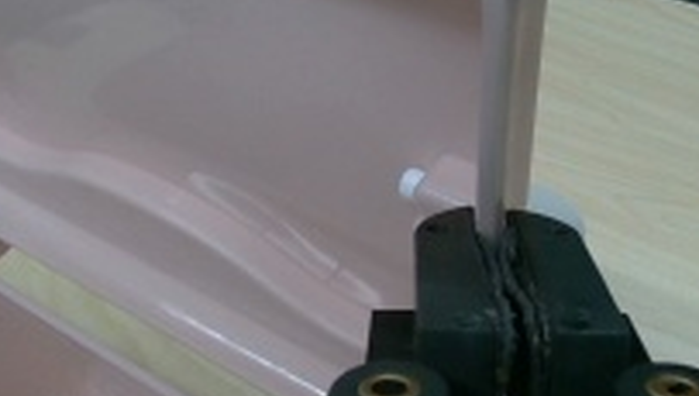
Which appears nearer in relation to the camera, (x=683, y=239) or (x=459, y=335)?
(x=459, y=335)

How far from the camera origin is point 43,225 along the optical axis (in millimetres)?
244

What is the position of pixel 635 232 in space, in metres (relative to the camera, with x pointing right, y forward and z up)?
(0.143, 0.362, -0.017)

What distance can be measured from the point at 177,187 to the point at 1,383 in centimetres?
14.7

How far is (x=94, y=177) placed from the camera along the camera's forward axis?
238mm

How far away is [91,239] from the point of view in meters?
0.240

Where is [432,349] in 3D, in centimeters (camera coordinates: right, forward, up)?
(0.9, 7.9, -1.6)

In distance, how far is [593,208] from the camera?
37.4 cm

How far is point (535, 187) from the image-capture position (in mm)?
387

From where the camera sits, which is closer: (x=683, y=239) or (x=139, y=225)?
(x=139, y=225)

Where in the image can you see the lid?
(125,32)

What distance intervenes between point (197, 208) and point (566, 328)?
0.546 feet

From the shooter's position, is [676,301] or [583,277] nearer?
[583,277]

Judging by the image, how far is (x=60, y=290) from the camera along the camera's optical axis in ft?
1.281

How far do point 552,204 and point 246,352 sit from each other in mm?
209

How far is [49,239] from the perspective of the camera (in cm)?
24.0

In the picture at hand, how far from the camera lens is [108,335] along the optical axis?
0.369 metres

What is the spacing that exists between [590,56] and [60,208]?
0.321 m
